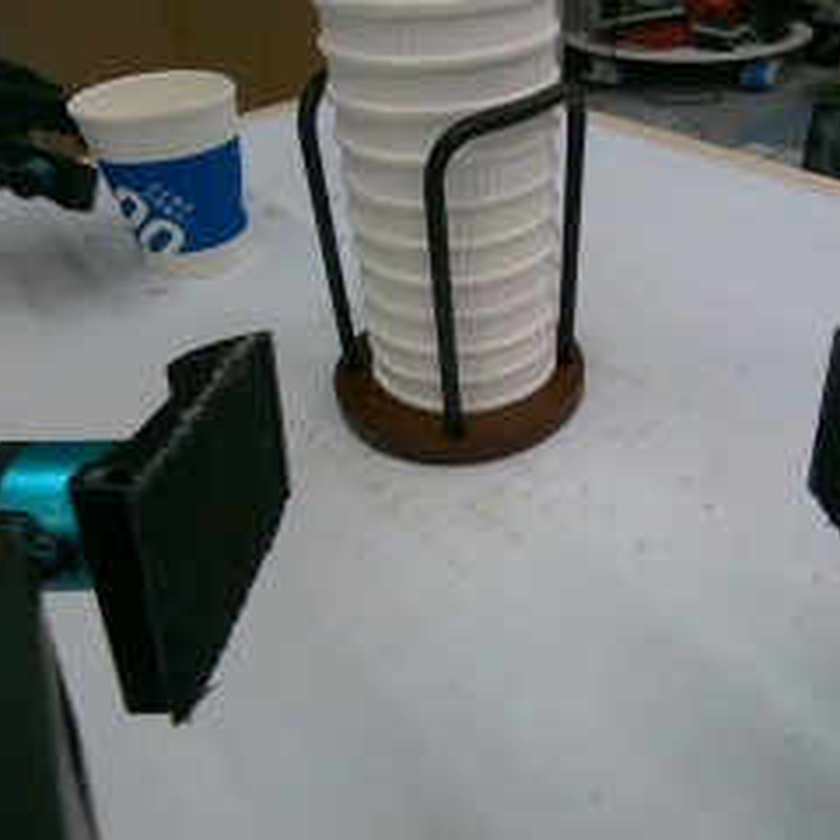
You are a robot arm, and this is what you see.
[request] Looking at the cup at x=159, y=117, how wide is it, in cm? Leave out the unit.
[reply] 6.5
[request] What is the real-world size of the cup at x=159, y=117 at its longest, in cm? Leave out the unit.
[reply] 11.1
[request] Estimate the camera's range to the cup at x=159, y=117. (Unit: cm) Leave out the unit.
[reply] 36.1
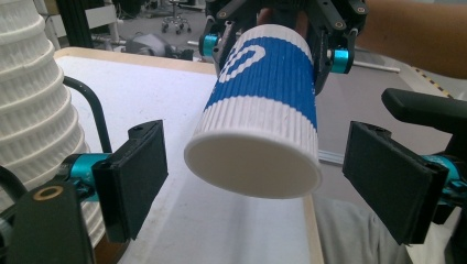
[request] Looking at the paper cup at x=251, y=147, how wide is it, in cm? Leave out the unit.
[reply] 5.4
[request] Estimate the camera's range to the paper cup at x=251, y=147. (Unit: cm) Leave out the unit.
[reply] 9.8
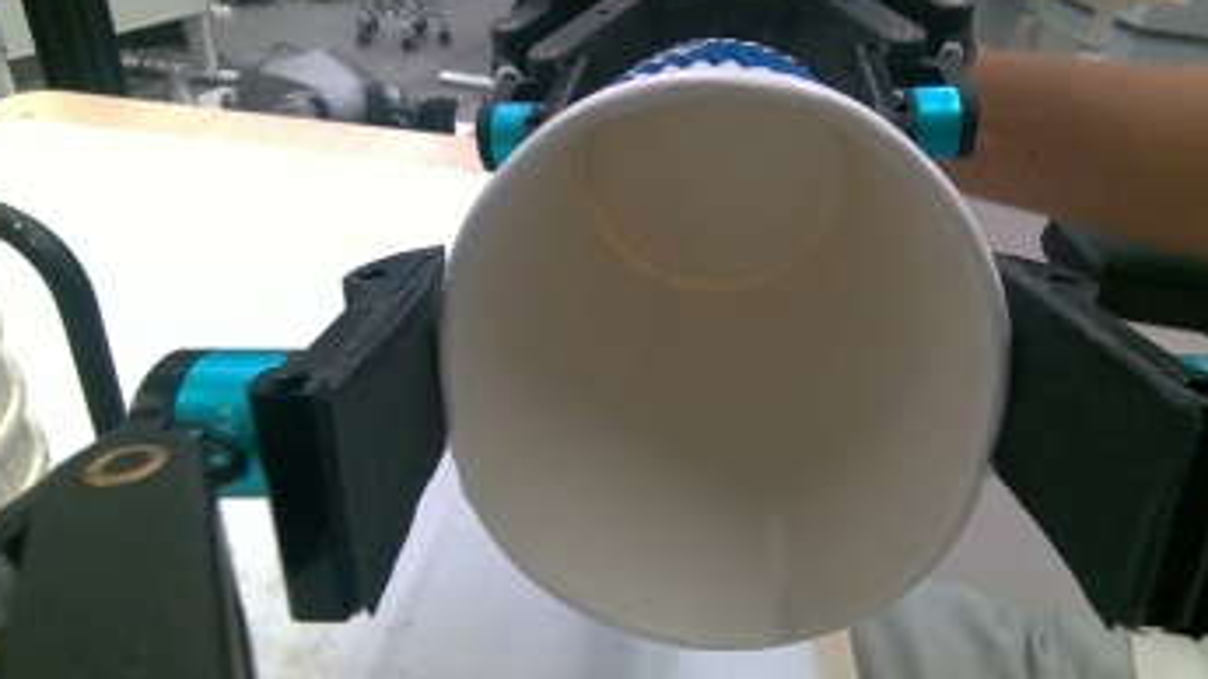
[request] Estimate the camera's range to the paper cup at x=726, y=316. (Unit: cm) Leave out the unit.
[reply] 14.7
